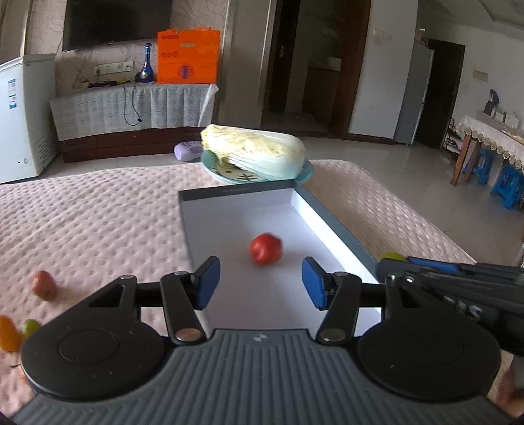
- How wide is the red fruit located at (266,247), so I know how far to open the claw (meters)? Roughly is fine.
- Approx. 0.03 m
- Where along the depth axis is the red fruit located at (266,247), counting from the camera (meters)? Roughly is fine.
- Approx. 0.26 m
